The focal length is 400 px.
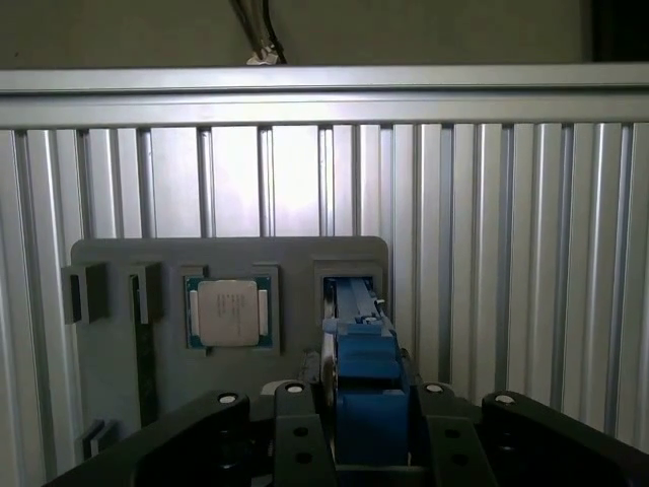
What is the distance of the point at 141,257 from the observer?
0.26 m

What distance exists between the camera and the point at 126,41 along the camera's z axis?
854 mm

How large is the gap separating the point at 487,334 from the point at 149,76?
281 millimetres

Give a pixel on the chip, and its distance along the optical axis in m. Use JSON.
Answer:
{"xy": [228, 314], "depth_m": 0.250}

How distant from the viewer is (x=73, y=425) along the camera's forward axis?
10.93 inches

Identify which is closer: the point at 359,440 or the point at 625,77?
the point at 359,440

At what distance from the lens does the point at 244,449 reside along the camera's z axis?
0.343ft

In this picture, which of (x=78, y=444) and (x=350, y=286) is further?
(x=78, y=444)

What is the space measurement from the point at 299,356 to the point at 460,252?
12.9 cm

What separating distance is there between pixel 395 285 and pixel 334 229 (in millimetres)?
56

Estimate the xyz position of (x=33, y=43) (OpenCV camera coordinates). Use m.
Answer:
(-0.626, -0.441, 0.852)

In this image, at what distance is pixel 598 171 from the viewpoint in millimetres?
266

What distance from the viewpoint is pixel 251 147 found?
260 mm

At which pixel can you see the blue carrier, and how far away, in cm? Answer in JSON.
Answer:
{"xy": [364, 374], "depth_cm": 12.1}

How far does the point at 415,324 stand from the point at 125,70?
25.2cm

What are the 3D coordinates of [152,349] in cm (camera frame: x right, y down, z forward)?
(-11.5, 6.7, 26.5)

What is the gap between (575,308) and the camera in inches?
10.82

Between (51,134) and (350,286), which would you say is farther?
(51,134)

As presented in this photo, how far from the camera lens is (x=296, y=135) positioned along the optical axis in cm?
26.0
